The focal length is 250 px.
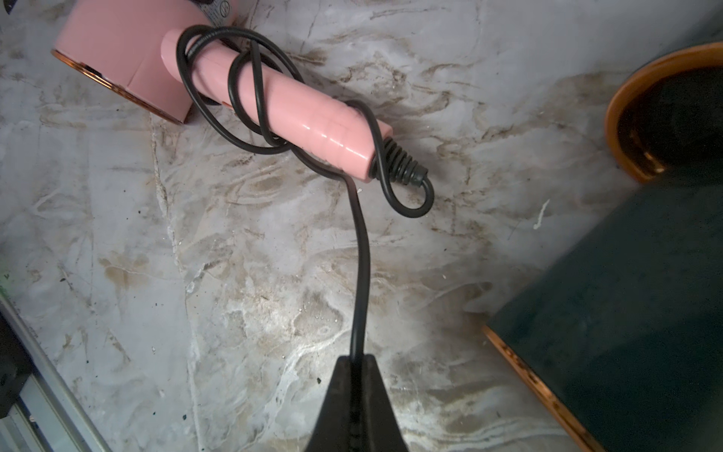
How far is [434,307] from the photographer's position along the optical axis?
0.509ft

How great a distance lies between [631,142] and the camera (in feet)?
0.431

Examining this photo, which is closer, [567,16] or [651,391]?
[651,391]

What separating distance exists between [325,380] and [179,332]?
0.123 m

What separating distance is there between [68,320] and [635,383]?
37.7 cm

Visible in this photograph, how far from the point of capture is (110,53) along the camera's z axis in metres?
0.167

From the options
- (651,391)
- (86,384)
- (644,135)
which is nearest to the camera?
(651,391)

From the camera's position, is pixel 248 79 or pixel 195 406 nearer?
pixel 248 79

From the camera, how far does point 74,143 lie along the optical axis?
0.841ft

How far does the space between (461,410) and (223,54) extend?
251 mm

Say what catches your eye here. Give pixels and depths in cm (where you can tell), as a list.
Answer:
- bench [196,274]: 20.1 cm
- cord [362,254]

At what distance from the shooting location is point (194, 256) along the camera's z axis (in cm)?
20.3

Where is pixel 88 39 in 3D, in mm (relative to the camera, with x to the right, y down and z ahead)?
(-172, -111, 163)

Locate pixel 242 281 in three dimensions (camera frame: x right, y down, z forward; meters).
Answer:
(-0.085, 0.040, 0.190)

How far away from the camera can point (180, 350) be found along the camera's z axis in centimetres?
19.6

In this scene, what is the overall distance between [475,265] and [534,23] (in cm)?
14.8

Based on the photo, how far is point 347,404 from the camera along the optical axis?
0.230 ft

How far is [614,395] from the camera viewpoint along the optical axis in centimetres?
7.5
